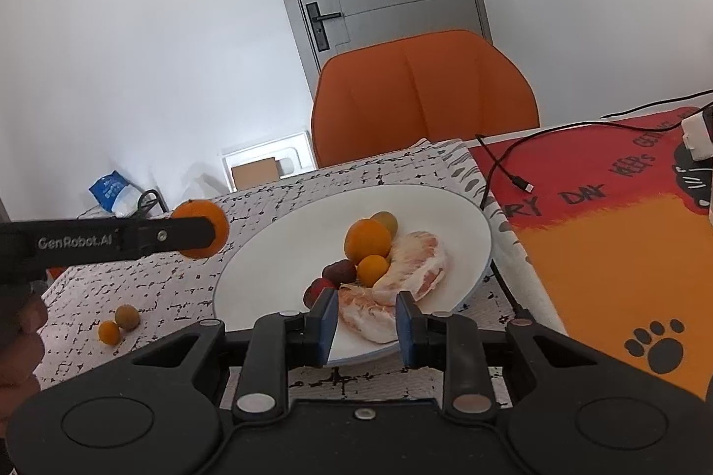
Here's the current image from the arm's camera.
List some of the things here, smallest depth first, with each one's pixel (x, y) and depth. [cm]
1. peeled pomelo segment: [358, 311]; 22.1 cm
2. peeled pomelo segment: [419, 259]; 24.4 cm
3. white plate: [272, 272]; 29.8 cm
4. orange chair: [380, 98]; 74.8 cm
5. blue plastic package: [106, 190]; 163.8 cm

